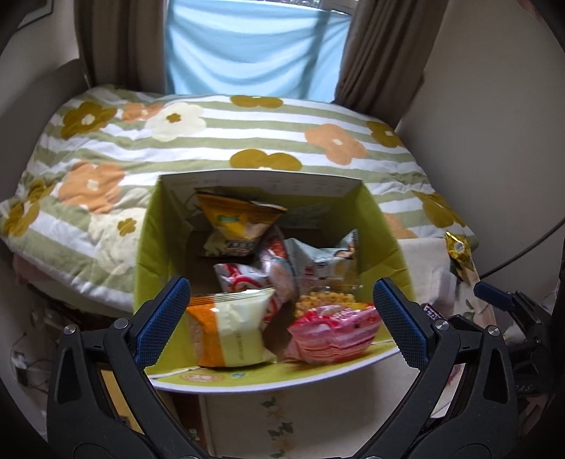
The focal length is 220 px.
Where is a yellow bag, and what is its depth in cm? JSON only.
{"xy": [240, 218], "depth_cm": 27.1}
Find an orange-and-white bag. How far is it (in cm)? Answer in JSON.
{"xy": [229, 328], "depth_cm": 20.3}
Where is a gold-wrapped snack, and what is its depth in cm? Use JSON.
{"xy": [458, 250], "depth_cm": 41.8}
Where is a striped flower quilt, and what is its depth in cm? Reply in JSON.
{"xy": [211, 138], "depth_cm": 79.7}
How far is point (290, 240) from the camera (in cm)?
29.5
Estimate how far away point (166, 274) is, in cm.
25.3
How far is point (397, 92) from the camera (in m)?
1.12
